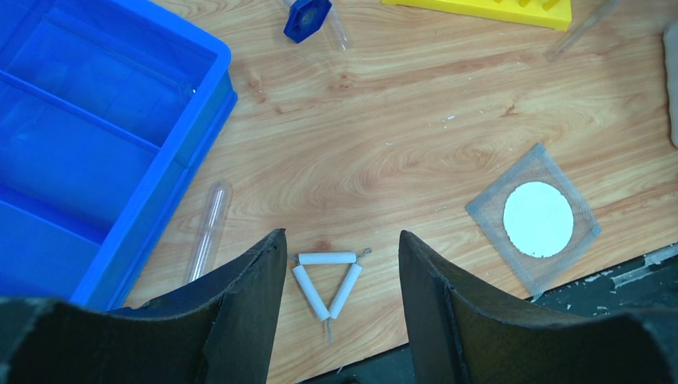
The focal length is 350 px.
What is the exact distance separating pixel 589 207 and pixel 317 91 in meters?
0.34

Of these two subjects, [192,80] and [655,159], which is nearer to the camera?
[192,80]

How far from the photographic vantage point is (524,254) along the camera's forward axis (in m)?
0.38

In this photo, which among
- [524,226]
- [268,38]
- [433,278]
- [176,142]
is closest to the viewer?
[433,278]

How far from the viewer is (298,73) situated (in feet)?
1.17

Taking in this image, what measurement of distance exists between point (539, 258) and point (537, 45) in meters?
0.25

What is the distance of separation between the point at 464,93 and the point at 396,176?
0.416ft

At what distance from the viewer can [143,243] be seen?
292 millimetres

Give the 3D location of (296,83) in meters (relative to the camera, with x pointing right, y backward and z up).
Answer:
(-0.050, -0.353, 0.114)

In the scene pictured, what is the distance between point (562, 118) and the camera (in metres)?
0.41

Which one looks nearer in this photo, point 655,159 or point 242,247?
point 242,247

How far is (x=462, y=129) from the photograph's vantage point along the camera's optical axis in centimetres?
38.1

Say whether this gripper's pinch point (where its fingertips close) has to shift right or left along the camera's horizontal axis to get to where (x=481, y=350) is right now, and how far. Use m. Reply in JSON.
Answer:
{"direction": "right", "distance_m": 0.026}

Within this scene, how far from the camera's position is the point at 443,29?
39.2 centimetres

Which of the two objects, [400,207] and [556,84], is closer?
[400,207]

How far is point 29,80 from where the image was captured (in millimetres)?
307

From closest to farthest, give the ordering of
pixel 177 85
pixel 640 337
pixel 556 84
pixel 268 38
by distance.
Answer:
pixel 640 337 → pixel 177 85 → pixel 268 38 → pixel 556 84

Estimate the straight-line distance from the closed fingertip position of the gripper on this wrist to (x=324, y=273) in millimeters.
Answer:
195

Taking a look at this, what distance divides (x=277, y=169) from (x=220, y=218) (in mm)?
71

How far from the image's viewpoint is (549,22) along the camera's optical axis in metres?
0.41

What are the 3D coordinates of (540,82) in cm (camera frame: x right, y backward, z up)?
(23.2, -40.7, 13.5)

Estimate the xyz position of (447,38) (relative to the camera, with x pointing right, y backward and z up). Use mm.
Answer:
(116, -392, 179)

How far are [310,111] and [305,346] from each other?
22.9 centimetres

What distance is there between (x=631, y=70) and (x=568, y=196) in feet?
0.64

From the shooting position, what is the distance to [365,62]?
370mm

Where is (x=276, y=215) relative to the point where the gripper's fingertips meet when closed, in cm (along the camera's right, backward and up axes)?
(-6.5, -18.4, -0.2)

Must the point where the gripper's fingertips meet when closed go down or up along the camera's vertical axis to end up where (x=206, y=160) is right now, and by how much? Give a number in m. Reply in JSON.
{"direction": "up", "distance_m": 0.051}
